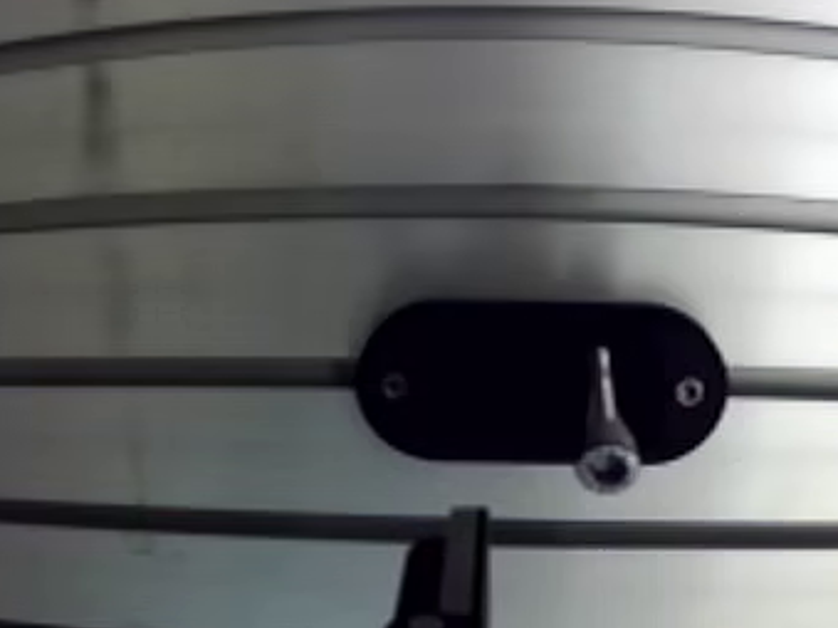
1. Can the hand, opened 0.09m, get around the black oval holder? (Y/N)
Y
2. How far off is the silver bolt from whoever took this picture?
0.227m
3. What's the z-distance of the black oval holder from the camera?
0.257m
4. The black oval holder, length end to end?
0.104m
